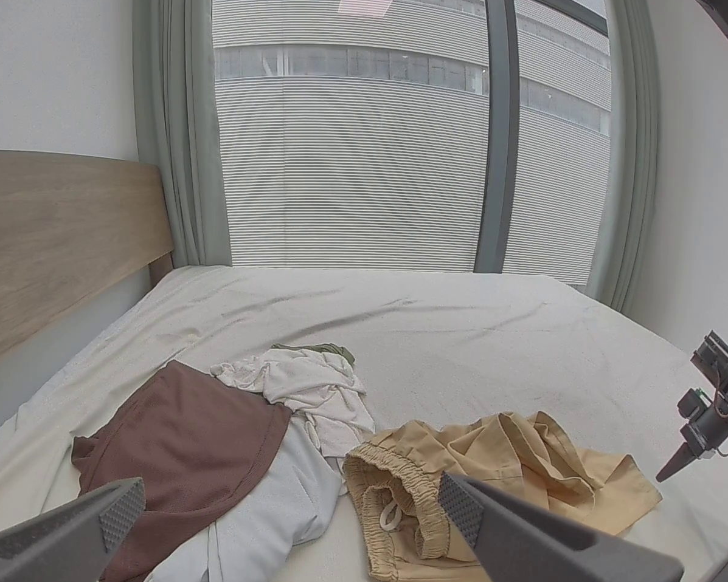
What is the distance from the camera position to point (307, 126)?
137.2cm

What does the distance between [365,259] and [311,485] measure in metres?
1.328

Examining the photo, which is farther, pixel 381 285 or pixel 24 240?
pixel 381 285

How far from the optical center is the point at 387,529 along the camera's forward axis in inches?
11.83

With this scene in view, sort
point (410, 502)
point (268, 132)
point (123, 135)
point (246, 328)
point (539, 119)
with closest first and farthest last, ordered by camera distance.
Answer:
point (410, 502) < point (246, 328) < point (123, 135) < point (268, 132) < point (539, 119)

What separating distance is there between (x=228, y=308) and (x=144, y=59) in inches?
45.88

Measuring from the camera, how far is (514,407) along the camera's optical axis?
569 mm

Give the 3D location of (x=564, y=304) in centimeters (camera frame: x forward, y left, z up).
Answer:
(124.4, -83.1, -3.8)

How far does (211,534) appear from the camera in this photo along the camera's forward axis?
0.222 metres

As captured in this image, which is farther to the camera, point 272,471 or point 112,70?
point 112,70

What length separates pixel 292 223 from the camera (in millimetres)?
1472

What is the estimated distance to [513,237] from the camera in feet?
5.469

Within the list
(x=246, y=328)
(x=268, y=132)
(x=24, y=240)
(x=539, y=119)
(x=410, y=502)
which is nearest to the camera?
(x=410, y=502)

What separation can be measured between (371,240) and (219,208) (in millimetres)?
743

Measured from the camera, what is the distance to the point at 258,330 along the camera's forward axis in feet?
2.482

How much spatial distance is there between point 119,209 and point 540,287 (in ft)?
5.742

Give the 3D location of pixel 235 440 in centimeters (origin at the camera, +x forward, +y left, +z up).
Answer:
(35.7, 16.1, -19.5)

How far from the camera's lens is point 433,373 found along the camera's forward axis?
0.661m

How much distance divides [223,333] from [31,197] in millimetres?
558

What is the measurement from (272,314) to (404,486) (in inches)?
25.79

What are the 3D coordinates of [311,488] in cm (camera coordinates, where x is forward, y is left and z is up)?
(33.2, 5.3, -23.6)

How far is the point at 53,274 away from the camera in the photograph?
489 mm

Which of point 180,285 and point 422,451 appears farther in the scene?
point 180,285
